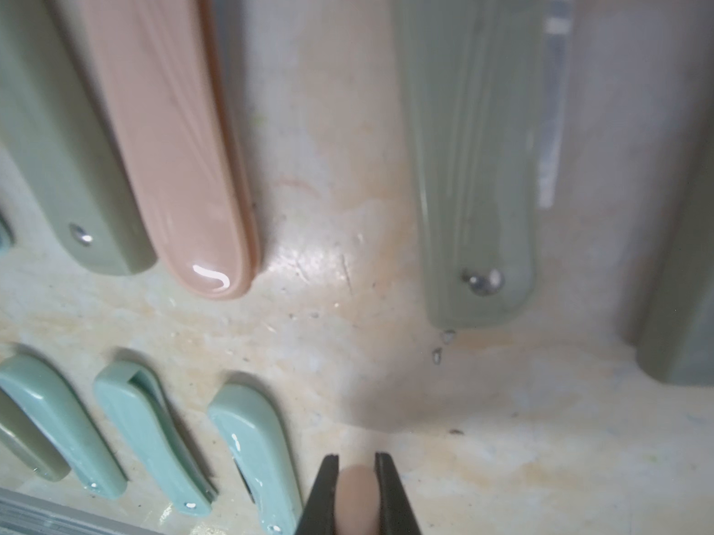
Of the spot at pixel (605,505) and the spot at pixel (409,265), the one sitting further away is the spot at pixel (605,505).
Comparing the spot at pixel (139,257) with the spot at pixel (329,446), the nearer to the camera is the spot at pixel (139,257).
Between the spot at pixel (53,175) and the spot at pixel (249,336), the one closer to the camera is the spot at pixel (53,175).
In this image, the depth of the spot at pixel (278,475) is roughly 11.4 centimetres.
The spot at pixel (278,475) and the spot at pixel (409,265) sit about 9.7 centimetres from each other.
